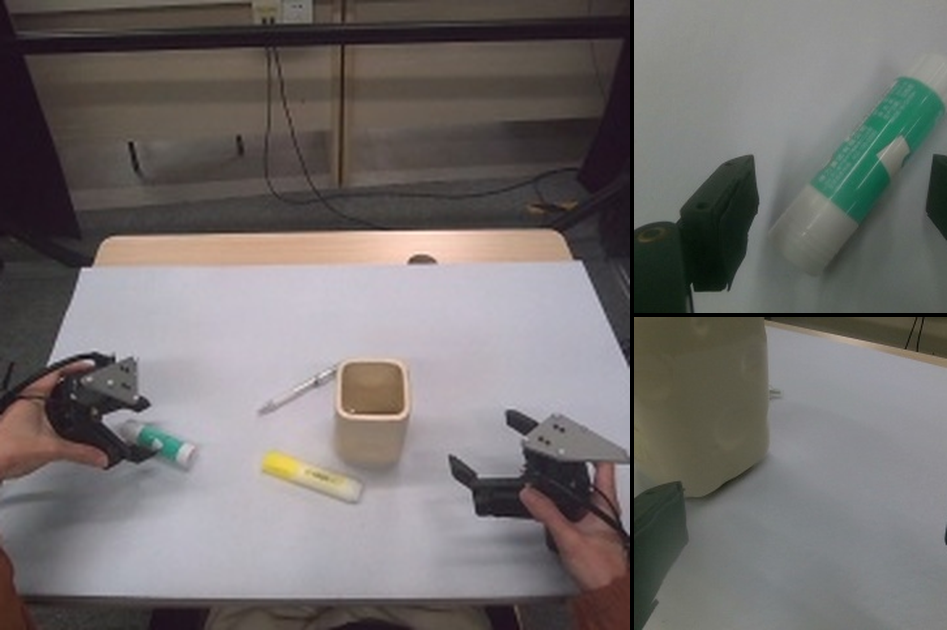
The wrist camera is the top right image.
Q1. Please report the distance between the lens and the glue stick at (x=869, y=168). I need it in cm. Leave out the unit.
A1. 10.1

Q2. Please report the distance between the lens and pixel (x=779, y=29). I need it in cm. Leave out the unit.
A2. 14.6

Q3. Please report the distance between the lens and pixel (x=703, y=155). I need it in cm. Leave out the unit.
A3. 14.1

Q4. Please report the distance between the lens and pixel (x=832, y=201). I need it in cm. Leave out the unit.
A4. 10.2

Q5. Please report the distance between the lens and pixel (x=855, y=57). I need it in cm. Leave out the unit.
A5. 13.7

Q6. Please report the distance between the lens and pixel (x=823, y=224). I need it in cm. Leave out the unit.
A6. 10.2

